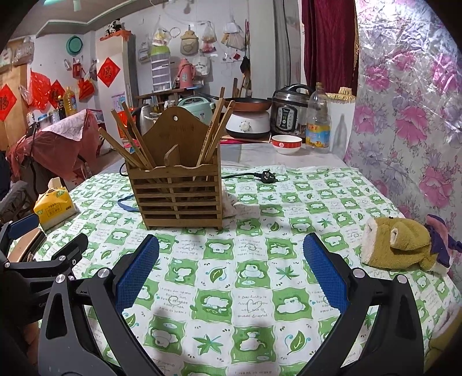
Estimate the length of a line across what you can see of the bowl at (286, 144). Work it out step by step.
Actual size ≈ 11.2 cm
Opposite edges: (271, 144), (301, 146)
Size in the image = √((301 − 271)² + (146 − 144)²) = 30 px
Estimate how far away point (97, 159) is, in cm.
176.5
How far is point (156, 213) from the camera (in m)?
0.277
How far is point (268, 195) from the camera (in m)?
0.381
